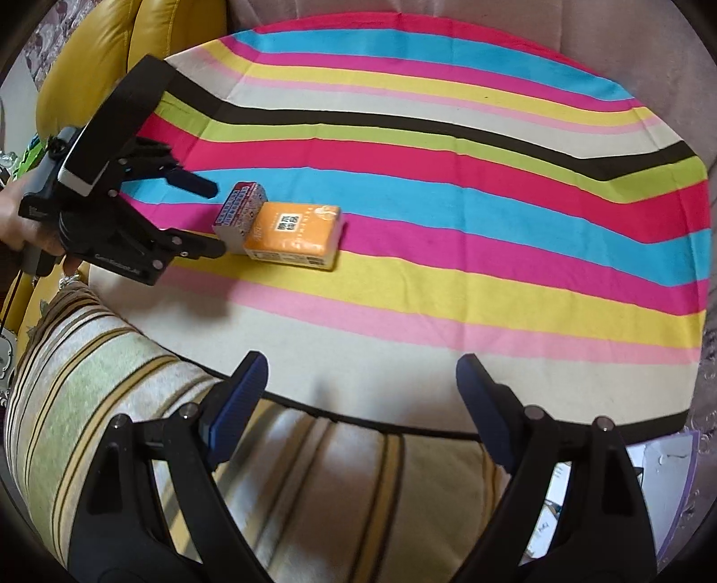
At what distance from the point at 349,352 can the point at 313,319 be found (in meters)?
0.04

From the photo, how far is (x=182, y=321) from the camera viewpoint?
206mm

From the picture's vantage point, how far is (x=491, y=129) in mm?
335

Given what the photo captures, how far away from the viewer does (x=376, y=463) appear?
122 millimetres

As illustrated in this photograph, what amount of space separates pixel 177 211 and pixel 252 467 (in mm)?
306

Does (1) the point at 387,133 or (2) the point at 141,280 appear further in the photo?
(1) the point at 387,133

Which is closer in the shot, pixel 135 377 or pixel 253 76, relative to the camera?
pixel 135 377

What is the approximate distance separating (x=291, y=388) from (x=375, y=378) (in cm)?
5.9

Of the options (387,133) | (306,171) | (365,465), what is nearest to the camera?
(365,465)

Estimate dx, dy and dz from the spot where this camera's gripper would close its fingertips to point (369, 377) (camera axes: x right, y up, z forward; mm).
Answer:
(4, -30, 50)

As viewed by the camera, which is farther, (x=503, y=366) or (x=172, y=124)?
(x=172, y=124)

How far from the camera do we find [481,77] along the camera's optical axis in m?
0.36

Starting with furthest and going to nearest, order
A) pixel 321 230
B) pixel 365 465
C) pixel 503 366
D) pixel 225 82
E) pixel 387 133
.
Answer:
pixel 225 82 → pixel 387 133 → pixel 321 230 → pixel 503 366 → pixel 365 465

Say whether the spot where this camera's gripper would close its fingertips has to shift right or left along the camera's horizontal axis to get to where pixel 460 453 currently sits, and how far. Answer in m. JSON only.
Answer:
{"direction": "right", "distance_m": 0.058}

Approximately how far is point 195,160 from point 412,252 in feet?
1.13

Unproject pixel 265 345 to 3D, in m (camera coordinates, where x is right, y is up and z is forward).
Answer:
(-0.073, -0.050, 0.194)

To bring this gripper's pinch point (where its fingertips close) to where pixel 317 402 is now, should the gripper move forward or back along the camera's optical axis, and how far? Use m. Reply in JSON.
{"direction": "forward", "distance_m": 0.043}

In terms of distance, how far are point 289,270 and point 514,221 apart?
221 mm

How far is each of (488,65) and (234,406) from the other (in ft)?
1.92

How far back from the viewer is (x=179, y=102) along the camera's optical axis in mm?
299

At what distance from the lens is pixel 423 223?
24.4 centimetres

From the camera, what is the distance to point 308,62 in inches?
15.67

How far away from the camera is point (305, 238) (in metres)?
0.21

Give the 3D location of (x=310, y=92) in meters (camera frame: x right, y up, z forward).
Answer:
(-0.090, 0.322, 0.385)

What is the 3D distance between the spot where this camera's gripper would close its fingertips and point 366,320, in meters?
0.07

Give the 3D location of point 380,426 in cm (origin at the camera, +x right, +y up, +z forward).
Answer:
(1.2, -9.6, 16.3)

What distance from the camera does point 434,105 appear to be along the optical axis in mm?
365
